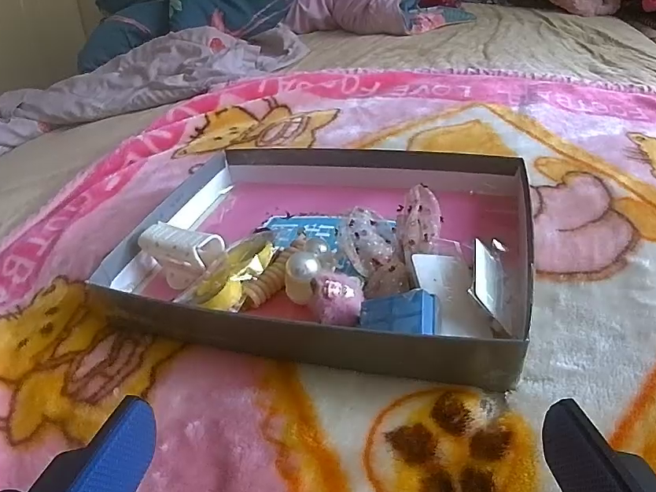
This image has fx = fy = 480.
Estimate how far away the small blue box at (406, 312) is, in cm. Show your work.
True size ≈ 4.3 cm
Endpoints: (361, 312), (437, 312)
Size in the image = 437 − 361 = 76 px
Distance = focal length × true size / size in the image = 480 × 4.3 / 76 = 27.2 cm
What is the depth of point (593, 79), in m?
0.749
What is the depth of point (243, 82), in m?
0.733
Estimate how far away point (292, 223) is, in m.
0.415
